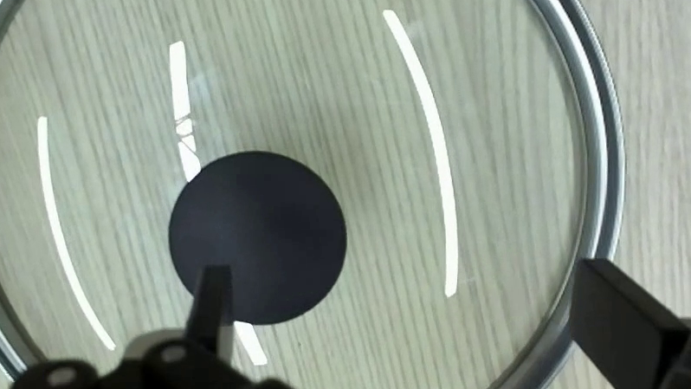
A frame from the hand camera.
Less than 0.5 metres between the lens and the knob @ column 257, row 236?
yes
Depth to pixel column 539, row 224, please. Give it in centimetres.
It's roughly 27.7 centimetres from the lens.
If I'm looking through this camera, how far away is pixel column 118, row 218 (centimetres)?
Maybe 26.7 centimetres.
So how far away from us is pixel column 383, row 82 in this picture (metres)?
The depth is 0.263 metres.
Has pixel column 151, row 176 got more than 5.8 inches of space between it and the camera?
yes
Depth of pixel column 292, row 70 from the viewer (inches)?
The depth is 10.3 inches.
